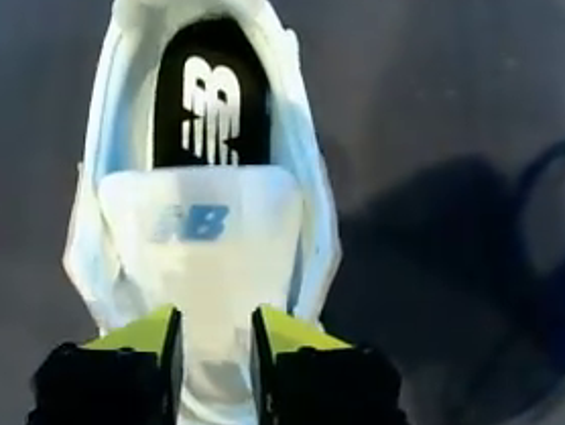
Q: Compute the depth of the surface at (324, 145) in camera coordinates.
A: Approx. 24.2 centimeters
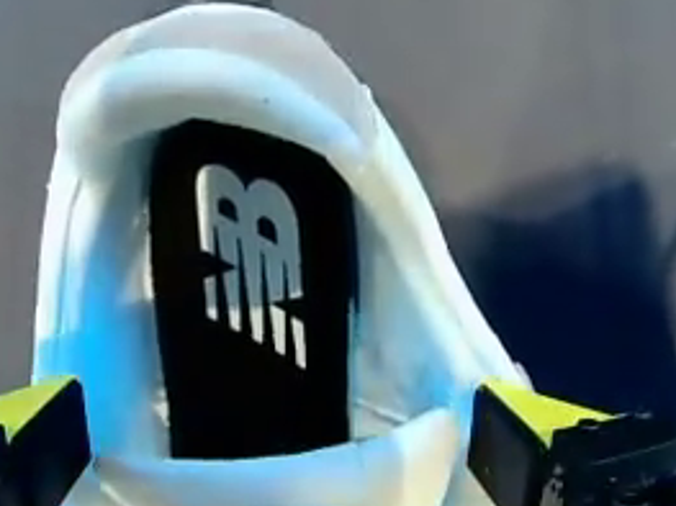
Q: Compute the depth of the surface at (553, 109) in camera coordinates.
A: Approx. 19.1 centimeters
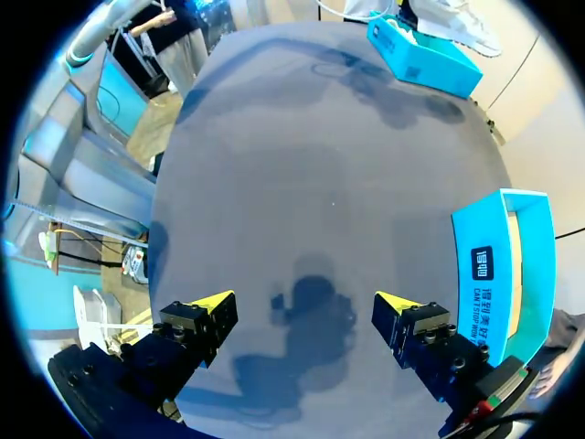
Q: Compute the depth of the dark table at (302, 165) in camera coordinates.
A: Approx. 33.9 centimeters
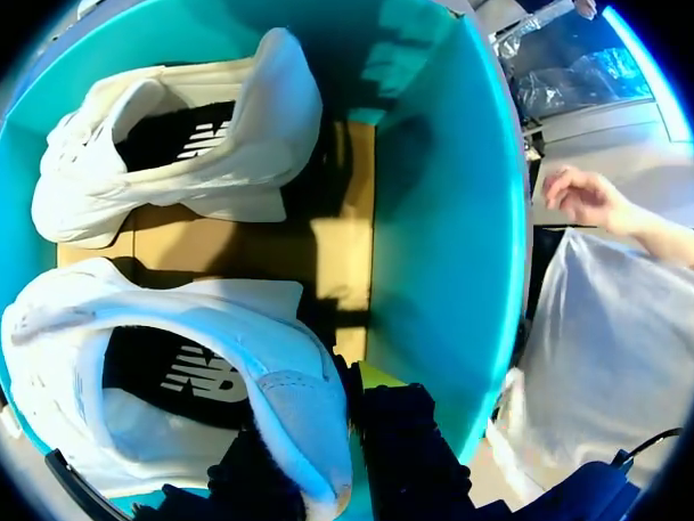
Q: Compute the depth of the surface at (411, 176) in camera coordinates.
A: Approx. 13.4 centimeters
